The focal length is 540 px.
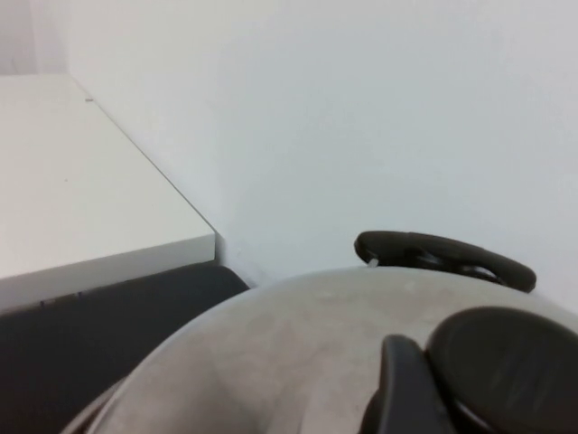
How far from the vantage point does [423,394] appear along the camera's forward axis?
8.9cm

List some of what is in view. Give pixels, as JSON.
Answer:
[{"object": "lid", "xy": [299, 353]}]

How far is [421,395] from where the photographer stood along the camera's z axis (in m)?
0.089

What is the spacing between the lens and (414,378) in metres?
0.094
